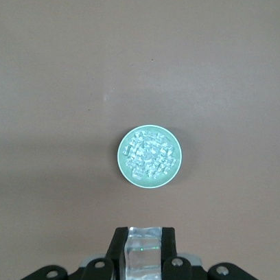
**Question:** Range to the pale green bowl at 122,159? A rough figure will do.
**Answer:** 572mm

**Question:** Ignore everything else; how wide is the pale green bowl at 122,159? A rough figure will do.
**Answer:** 138mm

